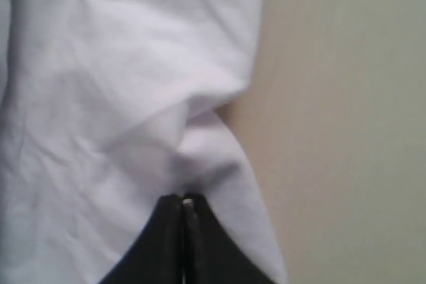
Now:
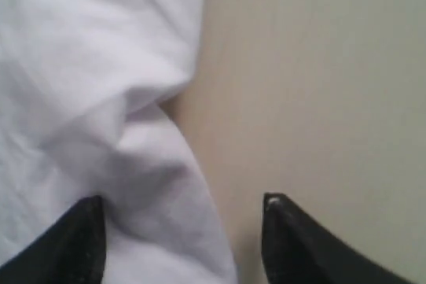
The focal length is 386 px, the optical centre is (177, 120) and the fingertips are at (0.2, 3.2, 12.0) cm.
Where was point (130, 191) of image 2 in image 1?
[187, 190]
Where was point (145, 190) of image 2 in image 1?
[199, 191]
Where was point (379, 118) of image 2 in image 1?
out of view
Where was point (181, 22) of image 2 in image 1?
[240, 34]
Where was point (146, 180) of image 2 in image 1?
[201, 180]
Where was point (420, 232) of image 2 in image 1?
out of view
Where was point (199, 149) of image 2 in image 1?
[250, 151]
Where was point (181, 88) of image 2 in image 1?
[237, 95]
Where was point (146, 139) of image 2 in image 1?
[204, 142]
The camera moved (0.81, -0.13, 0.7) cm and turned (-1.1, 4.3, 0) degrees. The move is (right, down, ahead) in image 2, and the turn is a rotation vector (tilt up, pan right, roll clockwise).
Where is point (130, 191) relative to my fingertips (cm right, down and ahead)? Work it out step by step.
Same point in image 1: (187, 190)
Lens distortion: small
Without the rotation = (187, 190) rotated by (1.1, -4.3, 0) degrees = (158, 182)
Shift in x = 158 - 130 = 28 px
Pixels from centre = 158 - 177 = -19 px
Depth = (focal length · move right - pixels from centre · move ahead) / shift = (386 · 0.81 - (-19) · 0.7) / 28 = (312.66 - (-13.3)) / 28 = 325.96 / 28 = 11.6 cm
Right of the camera = (x - centre x) · depth / focal length = (130 - 177) · 11.6 / 386 = -1.4 cm
Down from the camera = (y - centre y) · depth / focal length = (191 - 120) · 11.6 / 386 = 2.1 cm
Offset = (right, down, depth) - fingertips = (-1.4, 2.1, 11.6) - (0.2, 3.2, 12.0) = (-1.6, -1.1, -0.4) cm
Between the fingers? maybe
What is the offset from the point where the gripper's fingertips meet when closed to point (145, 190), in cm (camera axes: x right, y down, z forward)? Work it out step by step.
Same point in image 1: (199, 191)
Lens distortion: small
Without the rotation = (199, 191) rotated by (1.1, -4.3, 0) degrees = (170, 183)
Shift in x = 170 - 145 = 25 px
Pixels from centre = 170 - 177 = -7 px
Depth = (focal length · move right - pixels from centre · move ahead) / shift = (386 · 0.81 - (-7) · 0.7) / 25 = (312.66 - (-4.9)) / 25 = 317.56 / 25 = 12.7 cm
Right of the camera = (x - centre x) · depth / focal length = (145 - 177) · 12.7 / 386 = -1.1 cm
Down from the camera = (y - centre y) · depth / focal length = (190 - 120) · 12.7 / 386 = 2.3 cm
Offset = (right, down, depth) - fingertips = (-1.1, 2.3, 12.7) - (0.2, 3.2, 12.0) = (-1.3, -0.9, 0.7) cm
Between the fingers? maybe
